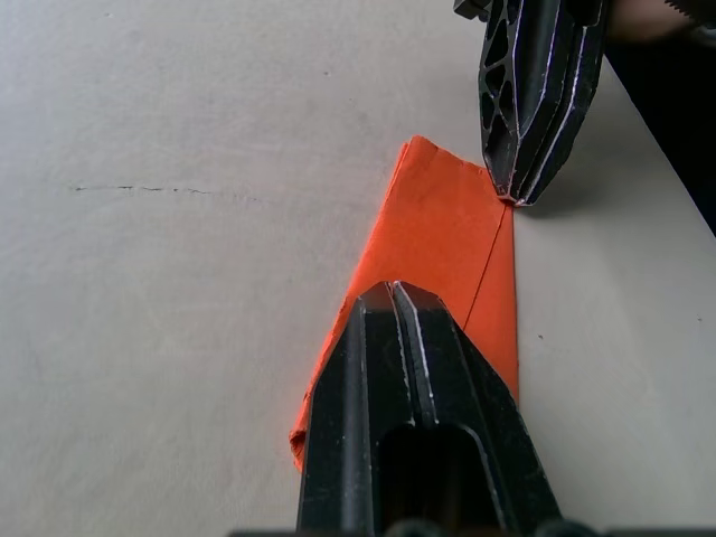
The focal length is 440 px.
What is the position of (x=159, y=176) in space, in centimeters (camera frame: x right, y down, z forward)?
(-5.1, -2.4, 11.3)

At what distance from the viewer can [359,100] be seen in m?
0.147

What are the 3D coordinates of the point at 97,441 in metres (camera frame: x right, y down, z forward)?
(-0.046, 0.031, 0.077)

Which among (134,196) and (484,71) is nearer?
(134,196)

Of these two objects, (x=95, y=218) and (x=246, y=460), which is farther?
(x=95, y=218)

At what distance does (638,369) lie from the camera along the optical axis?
0.111m

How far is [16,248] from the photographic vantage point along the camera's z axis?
9.4 centimetres

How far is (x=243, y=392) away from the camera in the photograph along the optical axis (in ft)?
0.285

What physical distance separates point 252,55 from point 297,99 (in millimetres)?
26

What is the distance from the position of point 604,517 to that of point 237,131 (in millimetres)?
129

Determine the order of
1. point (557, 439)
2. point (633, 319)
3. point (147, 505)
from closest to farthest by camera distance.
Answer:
point (147, 505) → point (557, 439) → point (633, 319)

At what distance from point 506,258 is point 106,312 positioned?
9.9 centimetres

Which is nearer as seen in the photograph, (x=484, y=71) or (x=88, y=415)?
(x=88, y=415)

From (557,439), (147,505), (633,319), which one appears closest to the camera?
(147,505)

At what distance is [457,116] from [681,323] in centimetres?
9.4

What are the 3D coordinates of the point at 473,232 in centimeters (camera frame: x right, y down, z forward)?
(3.3, -1.0, 12.4)

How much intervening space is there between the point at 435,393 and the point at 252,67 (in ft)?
0.418

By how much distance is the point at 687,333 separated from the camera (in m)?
0.121

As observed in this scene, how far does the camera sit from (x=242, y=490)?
77mm

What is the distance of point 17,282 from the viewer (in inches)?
3.54

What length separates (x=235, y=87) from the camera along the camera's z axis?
138 millimetres

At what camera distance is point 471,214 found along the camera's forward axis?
0.129m
